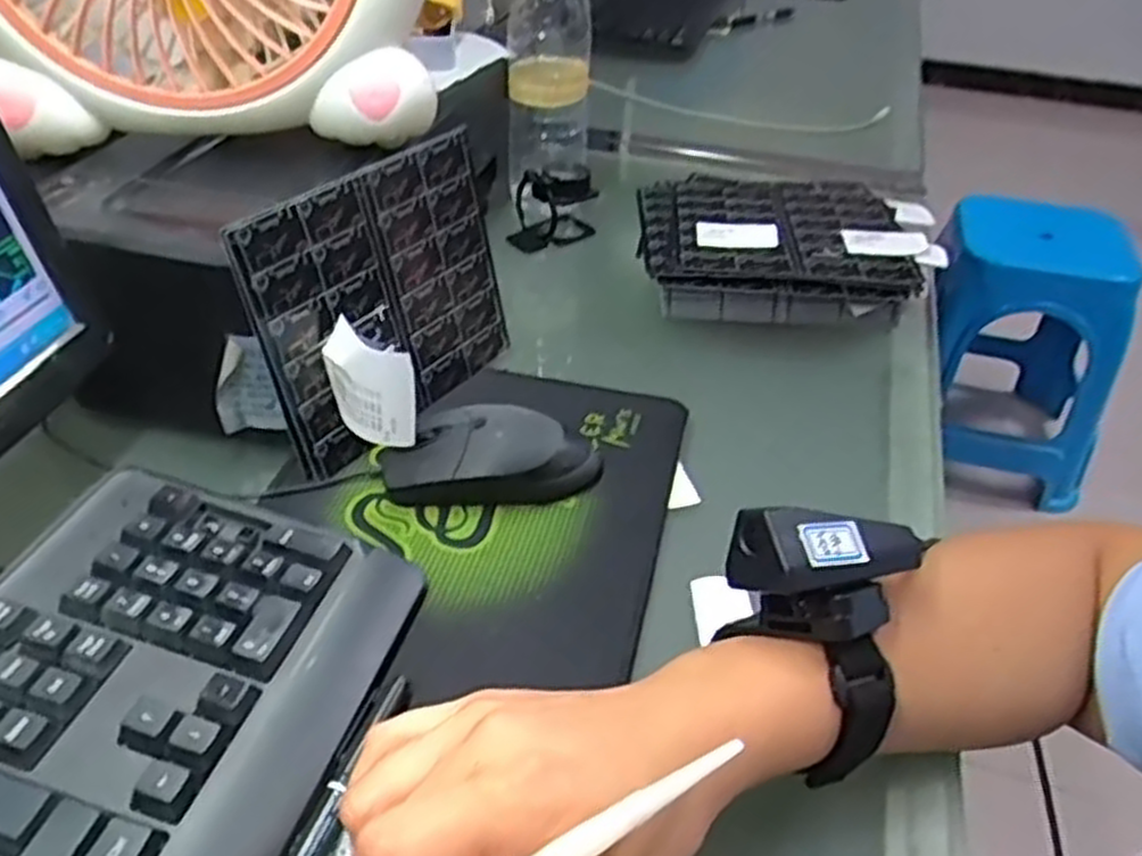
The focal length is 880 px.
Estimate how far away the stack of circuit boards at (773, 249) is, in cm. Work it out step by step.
Endpoints: (637, 243), (944, 261)
Real span ≈ 23.8 cm
Span in pixels = √((944 − 637)² + (261 − 243)²) = 308 px
Depth = focal length × real span ÷ span in pixels = 880 × 23.8 ÷ 308 = 68.0 cm
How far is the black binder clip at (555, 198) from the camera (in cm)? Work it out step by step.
Endpoints: (514, 195), (598, 195)
Real span ≈ 6.8 cm
Span in pixels = 598 − 514 = 84 px
Depth = focal length × real span ÷ span in pixels = 880 × 6.8 ÷ 84 = 71.2 cm
